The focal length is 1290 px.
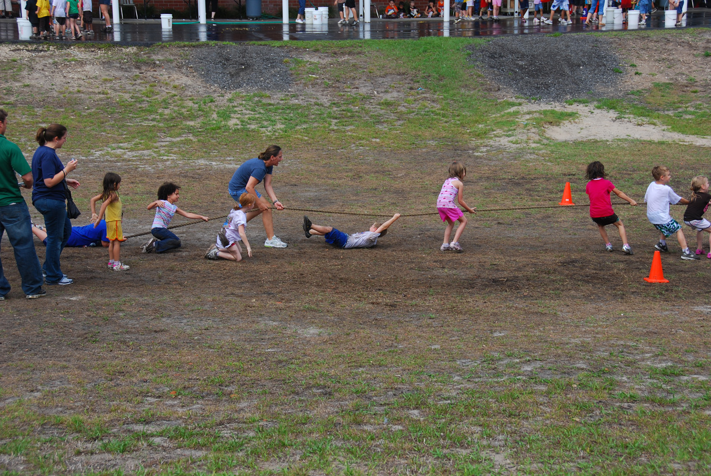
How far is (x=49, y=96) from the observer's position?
39.6 meters

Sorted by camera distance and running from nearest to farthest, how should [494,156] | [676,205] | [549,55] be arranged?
[676,205] → [494,156] → [549,55]

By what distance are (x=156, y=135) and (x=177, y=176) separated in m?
7.03

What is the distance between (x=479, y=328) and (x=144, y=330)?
132 inches

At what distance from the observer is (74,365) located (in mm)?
10664

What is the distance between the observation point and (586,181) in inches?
1126

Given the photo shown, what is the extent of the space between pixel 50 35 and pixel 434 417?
42299 mm

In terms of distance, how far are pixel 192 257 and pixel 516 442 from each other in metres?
10.9

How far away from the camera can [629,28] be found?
5303cm

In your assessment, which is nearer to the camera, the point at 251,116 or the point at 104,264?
the point at 104,264

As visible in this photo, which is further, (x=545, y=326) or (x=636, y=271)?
(x=636, y=271)

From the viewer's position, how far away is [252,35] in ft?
174

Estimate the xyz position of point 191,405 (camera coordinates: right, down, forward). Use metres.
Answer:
(-1.20, 1.22, 9.41)

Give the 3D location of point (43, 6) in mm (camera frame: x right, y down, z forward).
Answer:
(-11566, -8553, 47687)

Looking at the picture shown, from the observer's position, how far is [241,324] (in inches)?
512

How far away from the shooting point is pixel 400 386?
10.1 m

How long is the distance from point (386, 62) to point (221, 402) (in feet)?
126

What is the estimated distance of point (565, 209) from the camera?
2466 cm

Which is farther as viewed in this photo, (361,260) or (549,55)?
(549,55)

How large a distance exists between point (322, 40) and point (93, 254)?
107 feet

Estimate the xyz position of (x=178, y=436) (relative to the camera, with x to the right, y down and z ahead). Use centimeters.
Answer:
(-116, 130, 848)

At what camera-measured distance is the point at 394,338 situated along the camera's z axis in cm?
1245

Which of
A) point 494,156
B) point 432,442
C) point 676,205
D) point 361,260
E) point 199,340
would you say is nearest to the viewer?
point 432,442
